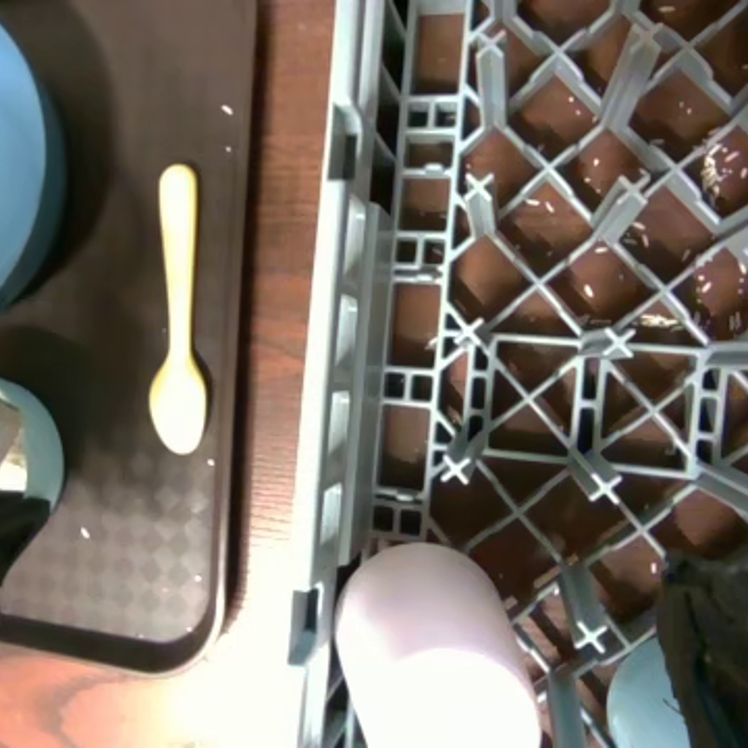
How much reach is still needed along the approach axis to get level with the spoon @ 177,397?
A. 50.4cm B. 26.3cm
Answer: B
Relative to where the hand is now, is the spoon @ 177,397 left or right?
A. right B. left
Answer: B
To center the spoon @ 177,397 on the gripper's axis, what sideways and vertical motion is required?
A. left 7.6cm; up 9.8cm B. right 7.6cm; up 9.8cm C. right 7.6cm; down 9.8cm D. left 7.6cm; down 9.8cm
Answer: D
